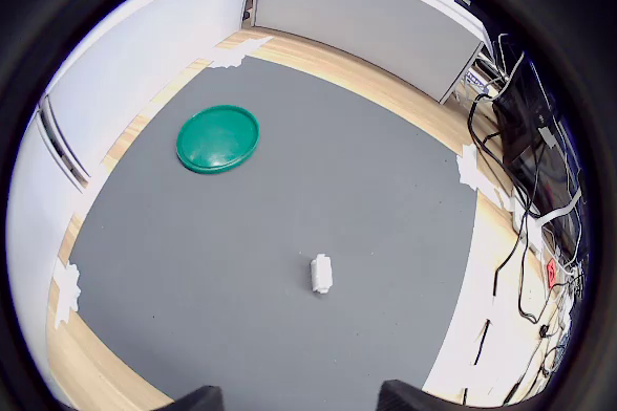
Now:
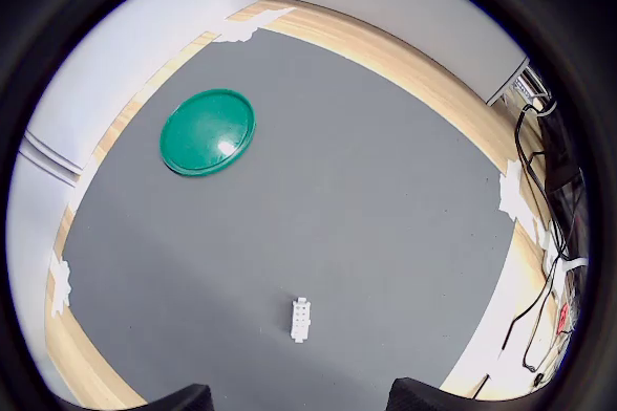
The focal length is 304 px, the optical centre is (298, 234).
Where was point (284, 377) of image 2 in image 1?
[312, 335]
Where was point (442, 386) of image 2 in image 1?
[449, 330]
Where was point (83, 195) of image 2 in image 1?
[93, 201]
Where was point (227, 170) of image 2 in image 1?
[240, 167]
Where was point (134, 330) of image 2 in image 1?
[158, 318]
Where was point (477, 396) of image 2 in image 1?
[485, 342]
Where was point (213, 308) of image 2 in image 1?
[240, 280]
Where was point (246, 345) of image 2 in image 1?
[274, 309]
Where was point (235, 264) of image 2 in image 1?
[257, 239]
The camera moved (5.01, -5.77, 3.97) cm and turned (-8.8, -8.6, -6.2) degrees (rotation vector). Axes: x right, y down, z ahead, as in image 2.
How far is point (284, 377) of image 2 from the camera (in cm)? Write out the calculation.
In image 1: (312, 335)
Lens distortion: too large to triangulate
Depth by eye ≈ 19.7 cm
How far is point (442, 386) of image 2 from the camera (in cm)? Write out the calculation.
In image 1: (449, 330)
Lens distortion: too large to triangulate
Depth by eye ≈ 19.2 cm
